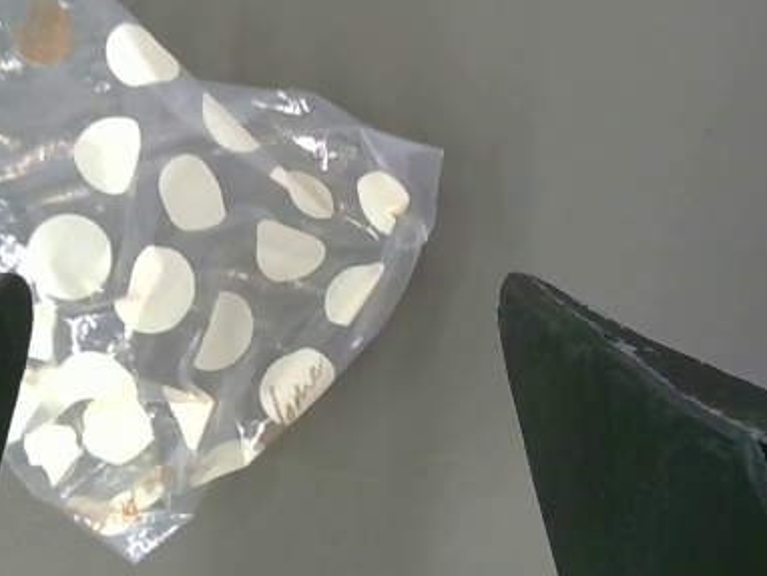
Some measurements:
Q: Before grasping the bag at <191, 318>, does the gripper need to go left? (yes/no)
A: Yes.
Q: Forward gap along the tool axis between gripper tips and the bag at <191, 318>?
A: About 6.0 centimeters.
